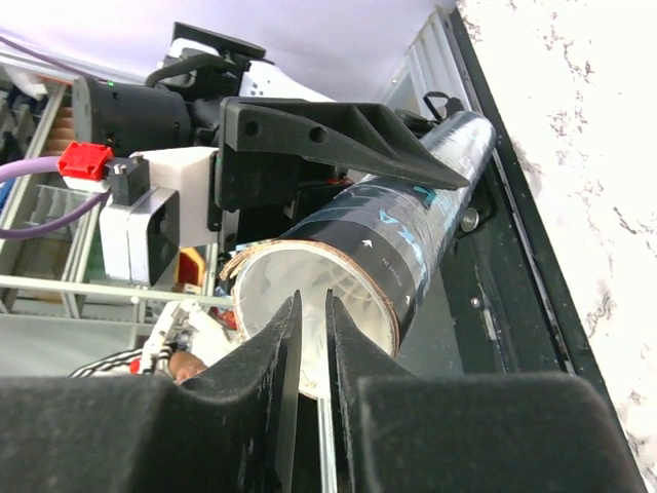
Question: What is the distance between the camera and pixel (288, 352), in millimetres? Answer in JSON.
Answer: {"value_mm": 100}

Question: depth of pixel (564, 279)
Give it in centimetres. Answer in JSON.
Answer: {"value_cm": 37.7}

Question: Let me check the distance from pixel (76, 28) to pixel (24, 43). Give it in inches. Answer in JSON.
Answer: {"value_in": 3.7}

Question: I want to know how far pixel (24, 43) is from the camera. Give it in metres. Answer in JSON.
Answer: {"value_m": 0.632}

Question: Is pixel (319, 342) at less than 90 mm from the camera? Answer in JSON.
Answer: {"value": false}

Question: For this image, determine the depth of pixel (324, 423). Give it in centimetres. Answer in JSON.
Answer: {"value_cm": 79.7}

